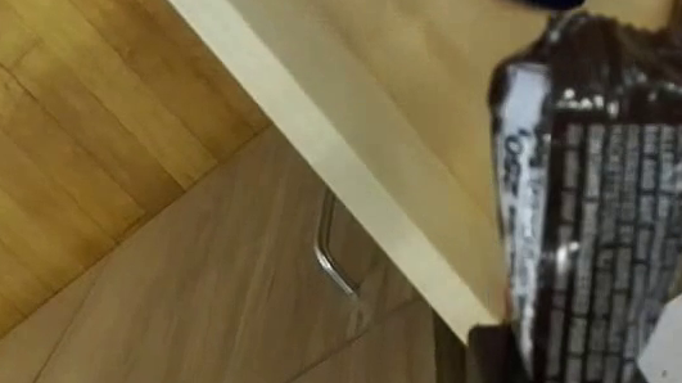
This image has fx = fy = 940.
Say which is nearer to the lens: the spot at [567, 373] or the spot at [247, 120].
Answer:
spot at [567, 373]
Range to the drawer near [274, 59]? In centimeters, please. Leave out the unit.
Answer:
26.8
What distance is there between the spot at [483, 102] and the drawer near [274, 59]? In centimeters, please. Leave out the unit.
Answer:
11.8
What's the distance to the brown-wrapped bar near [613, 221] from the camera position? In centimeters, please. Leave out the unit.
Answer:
12.2
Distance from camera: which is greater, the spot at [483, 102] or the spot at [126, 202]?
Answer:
spot at [126, 202]
